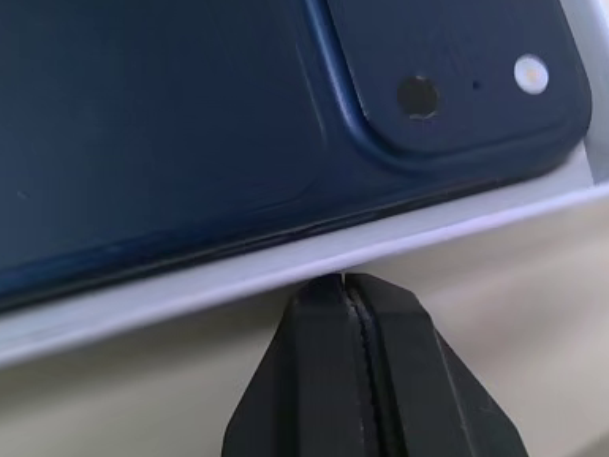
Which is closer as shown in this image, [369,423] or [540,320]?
[369,423]

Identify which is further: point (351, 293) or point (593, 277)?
point (593, 277)

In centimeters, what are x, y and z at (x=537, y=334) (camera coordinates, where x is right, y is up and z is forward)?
(4.5, -2.1, 12.2)

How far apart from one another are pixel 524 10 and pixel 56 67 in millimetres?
76

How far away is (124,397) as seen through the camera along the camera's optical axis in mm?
92

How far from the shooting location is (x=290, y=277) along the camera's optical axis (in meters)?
0.091

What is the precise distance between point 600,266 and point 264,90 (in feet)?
0.233

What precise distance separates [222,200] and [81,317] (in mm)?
25

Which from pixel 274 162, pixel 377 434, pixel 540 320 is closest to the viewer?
pixel 377 434

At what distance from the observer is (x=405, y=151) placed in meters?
0.095

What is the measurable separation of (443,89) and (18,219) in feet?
0.214

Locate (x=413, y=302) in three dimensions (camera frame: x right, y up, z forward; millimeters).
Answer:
(14, -10, 82)

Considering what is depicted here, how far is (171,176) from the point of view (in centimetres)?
8.4

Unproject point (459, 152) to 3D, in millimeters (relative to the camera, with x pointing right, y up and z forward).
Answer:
(24, 12, 98)

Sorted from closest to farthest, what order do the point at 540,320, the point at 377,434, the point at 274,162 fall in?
the point at 377,434 → the point at 274,162 → the point at 540,320

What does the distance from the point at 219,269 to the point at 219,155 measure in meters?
0.016

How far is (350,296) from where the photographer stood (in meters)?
0.084

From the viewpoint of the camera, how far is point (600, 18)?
123 millimetres

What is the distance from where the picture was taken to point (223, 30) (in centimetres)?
9.1

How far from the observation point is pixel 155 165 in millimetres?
84

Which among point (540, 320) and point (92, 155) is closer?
point (92, 155)

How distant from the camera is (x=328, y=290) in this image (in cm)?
8.3
